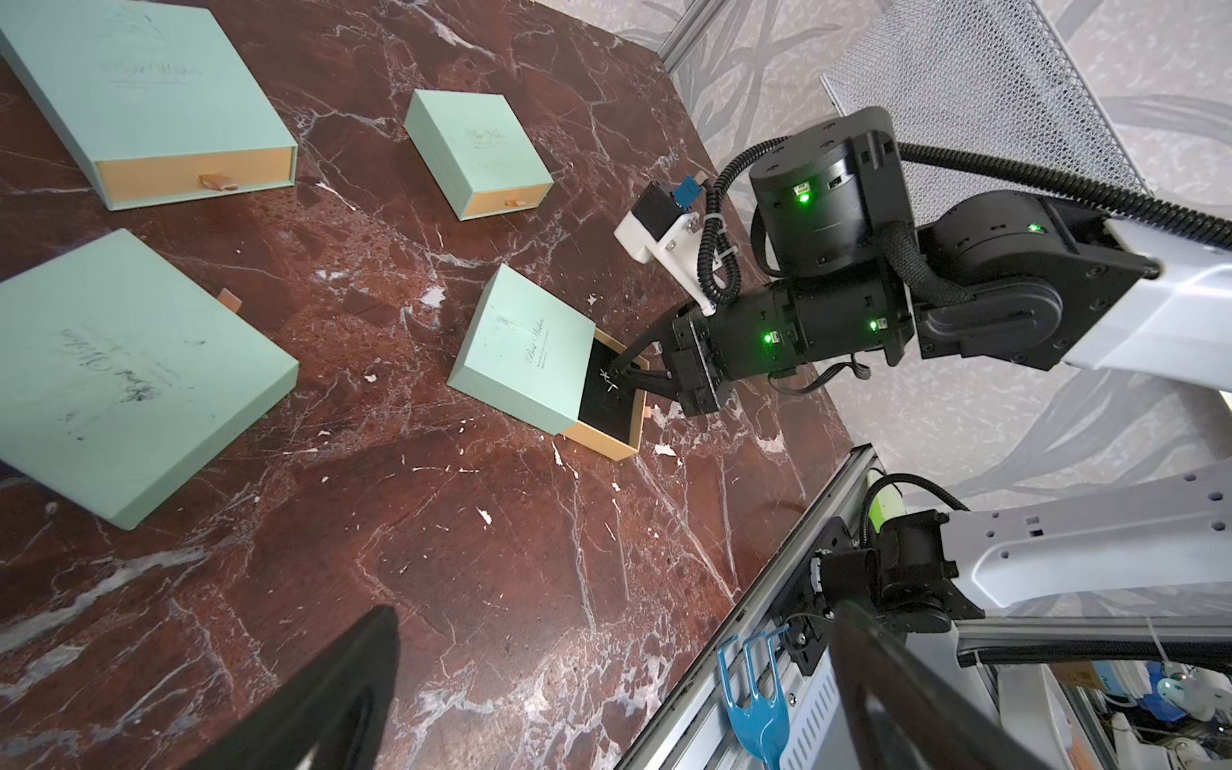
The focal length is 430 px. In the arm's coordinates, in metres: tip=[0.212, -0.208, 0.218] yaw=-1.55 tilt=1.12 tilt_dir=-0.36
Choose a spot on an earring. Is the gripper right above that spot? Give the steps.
Earring: at (608, 380)
Where the gripper would land: (387, 640)
Gap right in the picture ~ 0.129 m
Gap up in the picture ~ 0.186 m
Picture right, in the arm's axes = (cos(yaw), sin(yaw)) = (cos(-1.55), sin(-1.55)) = (0.021, -1.000)
Picture up, in the arm's axes = (-sin(yaw), cos(yaw)) = (1.000, 0.021)
Move = gap right * picture right + gap up * picture up = 0.129 * (0.021, -1.000) + 0.186 * (1.000, 0.021) = (0.189, -0.125) m
Target = tip + move = (0.212, -0.208) + (0.189, -0.125) = (0.401, -0.333) m
Length of the move = sqrt(0.189**2 + (-0.125)**2) = 0.227 m
Lined up (within 0.02 m)? 0.227 >= 0.02, so no
